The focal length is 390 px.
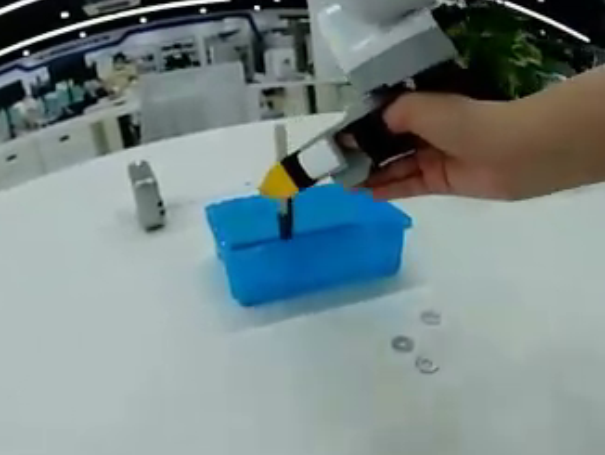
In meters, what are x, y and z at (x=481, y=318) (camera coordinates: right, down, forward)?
(0.153, 0.069, 0.301)

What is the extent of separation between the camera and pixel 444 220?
477 mm

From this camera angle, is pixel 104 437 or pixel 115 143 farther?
pixel 115 143

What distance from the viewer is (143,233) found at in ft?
1.57

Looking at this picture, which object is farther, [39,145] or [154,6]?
[154,6]

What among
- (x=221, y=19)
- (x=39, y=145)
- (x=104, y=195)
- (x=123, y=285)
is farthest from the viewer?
(x=221, y=19)

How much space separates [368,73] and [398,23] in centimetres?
3.7

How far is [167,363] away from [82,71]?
18.585 feet

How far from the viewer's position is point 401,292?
0.34m

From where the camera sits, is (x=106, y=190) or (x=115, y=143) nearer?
(x=106, y=190)

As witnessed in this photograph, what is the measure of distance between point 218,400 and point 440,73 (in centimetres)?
24.8

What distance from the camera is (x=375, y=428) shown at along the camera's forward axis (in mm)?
210

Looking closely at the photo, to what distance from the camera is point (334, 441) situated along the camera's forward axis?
202 mm

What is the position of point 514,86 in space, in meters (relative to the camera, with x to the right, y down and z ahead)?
(0.402, -0.285, 0.633)

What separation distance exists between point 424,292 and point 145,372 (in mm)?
244

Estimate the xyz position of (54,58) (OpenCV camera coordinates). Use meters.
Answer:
(-3.300, -2.633, 4.408)

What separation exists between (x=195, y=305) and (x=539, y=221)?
0.46 m

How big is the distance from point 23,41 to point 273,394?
240.20 inches

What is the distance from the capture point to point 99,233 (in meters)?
0.49

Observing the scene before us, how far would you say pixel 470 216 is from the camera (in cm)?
49.1

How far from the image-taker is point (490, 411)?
0.21 metres

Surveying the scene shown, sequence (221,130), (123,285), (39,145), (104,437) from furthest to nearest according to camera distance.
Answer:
(39,145)
(221,130)
(123,285)
(104,437)

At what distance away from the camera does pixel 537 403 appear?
0.707ft
